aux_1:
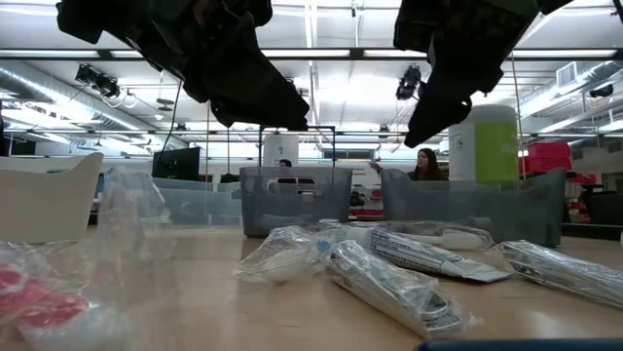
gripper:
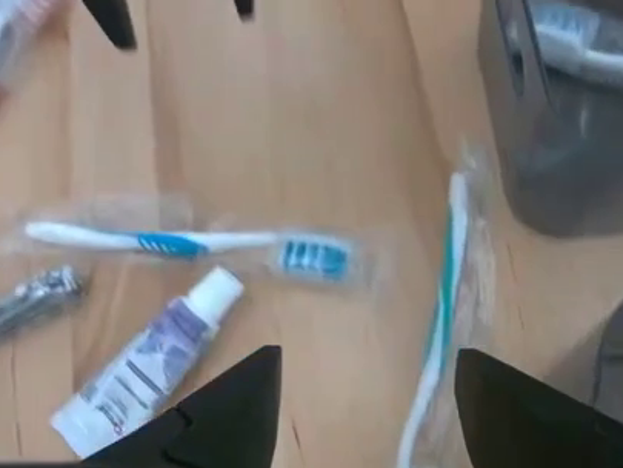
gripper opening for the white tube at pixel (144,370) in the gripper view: 3 cm
